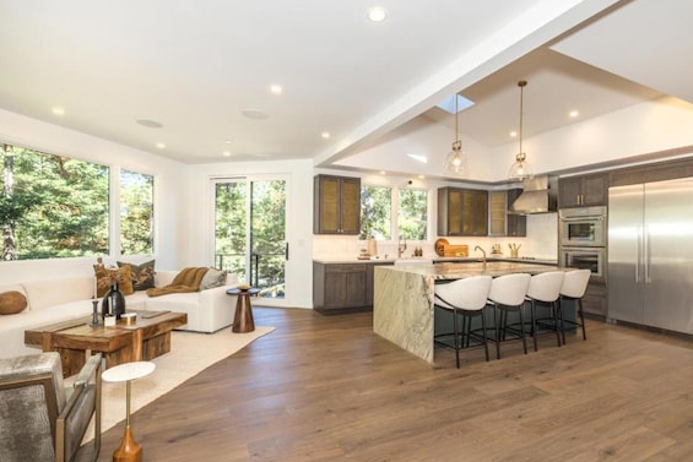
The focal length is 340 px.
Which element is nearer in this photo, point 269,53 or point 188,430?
point 188,430

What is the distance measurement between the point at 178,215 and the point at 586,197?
740 centimetres

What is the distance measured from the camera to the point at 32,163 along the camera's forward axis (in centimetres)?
464

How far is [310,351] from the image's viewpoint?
3988 millimetres

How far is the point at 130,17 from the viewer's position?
244 cm

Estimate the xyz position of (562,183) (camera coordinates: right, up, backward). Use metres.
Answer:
(3.85, 0.85, -6.03)

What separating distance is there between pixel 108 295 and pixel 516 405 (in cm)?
396

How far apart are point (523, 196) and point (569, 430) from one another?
516cm

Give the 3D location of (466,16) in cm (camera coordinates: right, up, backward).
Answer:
(82, 146, -234)

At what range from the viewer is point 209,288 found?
4952 millimetres

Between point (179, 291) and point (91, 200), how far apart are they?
2046 mm

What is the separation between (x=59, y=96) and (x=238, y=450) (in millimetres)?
4104

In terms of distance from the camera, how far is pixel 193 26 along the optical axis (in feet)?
8.29

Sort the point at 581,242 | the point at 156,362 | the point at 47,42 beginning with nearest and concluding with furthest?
the point at 47,42 → the point at 156,362 → the point at 581,242

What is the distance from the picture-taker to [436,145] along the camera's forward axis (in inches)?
267

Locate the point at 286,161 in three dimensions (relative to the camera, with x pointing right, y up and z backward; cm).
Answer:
(-116, 135, -670)

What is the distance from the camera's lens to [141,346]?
11.0 feet

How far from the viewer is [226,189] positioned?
7002 mm

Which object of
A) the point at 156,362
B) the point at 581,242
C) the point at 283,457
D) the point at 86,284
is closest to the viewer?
the point at 283,457

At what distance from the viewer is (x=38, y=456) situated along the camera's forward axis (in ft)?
4.94

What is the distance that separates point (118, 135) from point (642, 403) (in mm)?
6947

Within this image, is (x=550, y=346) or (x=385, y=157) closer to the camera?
(x=550, y=346)

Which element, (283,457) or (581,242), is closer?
(283,457)
